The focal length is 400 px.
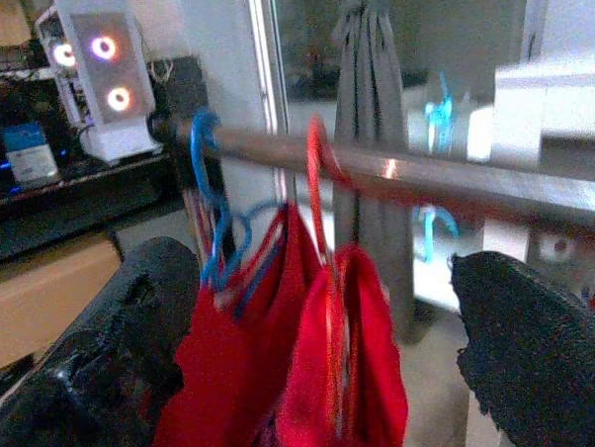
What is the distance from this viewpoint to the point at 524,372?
0.246 feet

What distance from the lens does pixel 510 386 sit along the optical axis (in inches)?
3.08

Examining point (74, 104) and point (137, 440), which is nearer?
point (137, 440)

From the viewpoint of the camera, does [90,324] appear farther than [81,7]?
No

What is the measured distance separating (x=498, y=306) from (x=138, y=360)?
0.07 m

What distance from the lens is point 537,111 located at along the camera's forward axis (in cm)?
49.4

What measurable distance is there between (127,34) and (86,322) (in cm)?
116.5

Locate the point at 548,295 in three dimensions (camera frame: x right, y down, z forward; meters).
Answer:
(0.045, 0.013, 0.073)

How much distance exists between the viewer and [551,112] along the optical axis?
0.48 m

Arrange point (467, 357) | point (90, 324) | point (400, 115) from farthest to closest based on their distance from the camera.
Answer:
point (400, 115)
point (467, 357)
point (90, 324)

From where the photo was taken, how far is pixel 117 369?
0.06 m

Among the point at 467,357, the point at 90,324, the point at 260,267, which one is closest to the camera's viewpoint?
the point at 90,324

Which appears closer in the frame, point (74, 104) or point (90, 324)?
point (90, 324)

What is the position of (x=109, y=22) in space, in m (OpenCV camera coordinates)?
(-0.474, -0.507, 1.005)

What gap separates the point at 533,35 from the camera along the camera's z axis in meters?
0.84

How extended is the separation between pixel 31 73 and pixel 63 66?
0.09 metres

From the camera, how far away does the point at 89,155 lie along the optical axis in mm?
1173

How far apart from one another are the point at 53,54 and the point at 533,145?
123.0cm

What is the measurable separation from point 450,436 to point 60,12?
4.463 ft

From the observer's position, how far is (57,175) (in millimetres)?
1064

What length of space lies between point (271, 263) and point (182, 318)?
21.2 cm

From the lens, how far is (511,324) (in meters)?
0.08

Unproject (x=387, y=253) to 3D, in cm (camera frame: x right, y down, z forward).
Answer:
(23.1, 7.6, 103.1)
